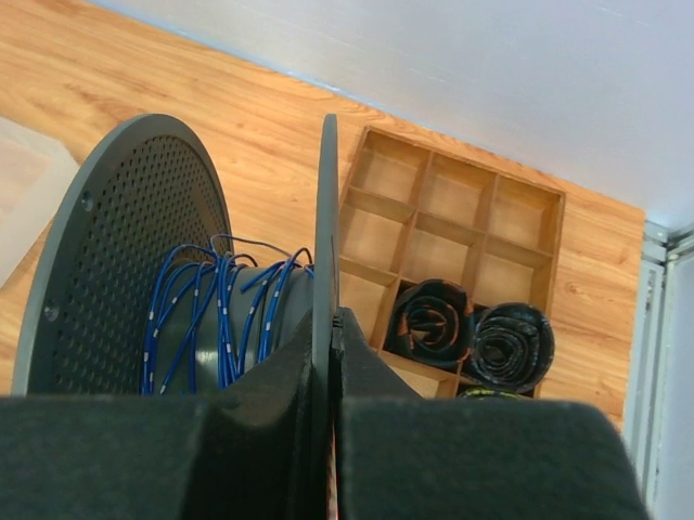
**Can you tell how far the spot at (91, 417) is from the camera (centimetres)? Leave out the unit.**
3.3

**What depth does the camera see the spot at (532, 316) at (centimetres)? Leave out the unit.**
49.0

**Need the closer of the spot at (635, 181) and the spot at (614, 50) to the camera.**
spot at (614, 50)

